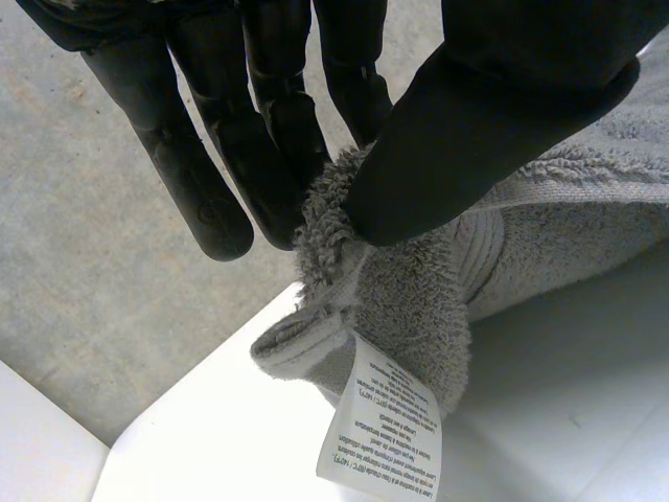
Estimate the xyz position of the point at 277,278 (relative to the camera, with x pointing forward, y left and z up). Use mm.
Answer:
(682, 96, -40)

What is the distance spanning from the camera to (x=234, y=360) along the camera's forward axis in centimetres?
57.6

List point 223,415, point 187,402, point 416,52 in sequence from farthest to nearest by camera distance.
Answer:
point 416,52 → point 187,402 → point 223,415

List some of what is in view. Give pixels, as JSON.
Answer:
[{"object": "white care label", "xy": [382, 434]}, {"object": "towel", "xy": [407, 302]}]

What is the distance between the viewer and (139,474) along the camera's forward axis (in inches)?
18.85

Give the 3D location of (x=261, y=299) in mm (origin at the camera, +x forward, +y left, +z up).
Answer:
(678, 121, -74)

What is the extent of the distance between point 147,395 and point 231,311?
183 mm

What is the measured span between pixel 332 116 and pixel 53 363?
568mm

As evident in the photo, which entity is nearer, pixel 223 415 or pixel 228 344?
pixel 223 415

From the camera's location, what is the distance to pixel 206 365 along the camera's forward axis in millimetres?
630

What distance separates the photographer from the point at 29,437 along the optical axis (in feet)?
1.654

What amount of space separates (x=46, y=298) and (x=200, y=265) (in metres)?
0.215

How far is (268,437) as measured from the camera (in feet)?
1.222

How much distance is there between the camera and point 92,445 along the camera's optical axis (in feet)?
1.928

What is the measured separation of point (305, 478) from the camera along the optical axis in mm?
296

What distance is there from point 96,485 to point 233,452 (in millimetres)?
283

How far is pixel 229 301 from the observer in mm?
662

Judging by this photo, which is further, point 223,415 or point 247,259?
point 247,259
